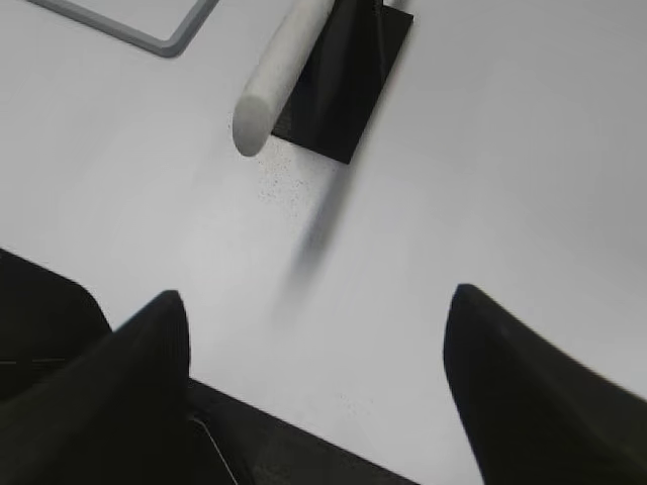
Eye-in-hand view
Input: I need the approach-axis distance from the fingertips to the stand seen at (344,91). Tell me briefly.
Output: 29.9 centimetres more.
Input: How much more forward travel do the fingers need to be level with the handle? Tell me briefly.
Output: 14.0 centimetres.
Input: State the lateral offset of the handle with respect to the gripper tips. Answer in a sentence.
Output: It comes to 1.7 centimetres left.
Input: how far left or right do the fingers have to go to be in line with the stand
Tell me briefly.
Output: 2.4 centimetres right or so.
